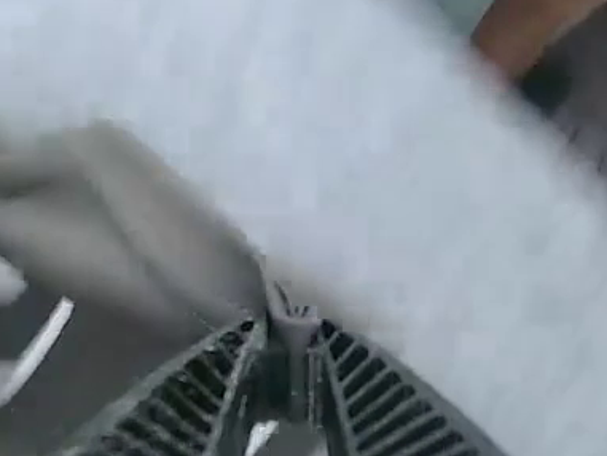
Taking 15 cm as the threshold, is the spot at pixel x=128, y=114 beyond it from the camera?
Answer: yes
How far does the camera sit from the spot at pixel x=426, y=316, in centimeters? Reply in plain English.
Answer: Maybe 31.0 cm.
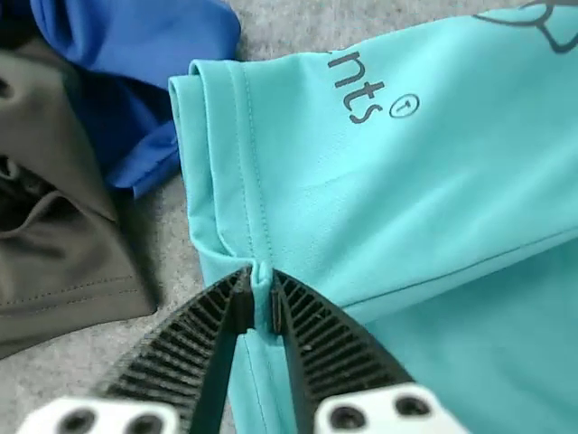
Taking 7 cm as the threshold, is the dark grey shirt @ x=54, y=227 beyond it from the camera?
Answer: yes
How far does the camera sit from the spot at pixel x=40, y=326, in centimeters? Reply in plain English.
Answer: Maybe 17.3 cm.
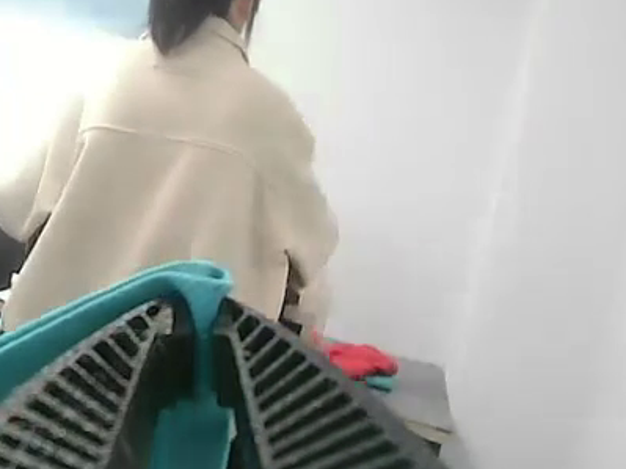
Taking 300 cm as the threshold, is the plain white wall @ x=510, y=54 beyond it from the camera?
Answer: no
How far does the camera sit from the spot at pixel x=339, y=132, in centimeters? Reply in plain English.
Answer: Maybe 171.7 cm.
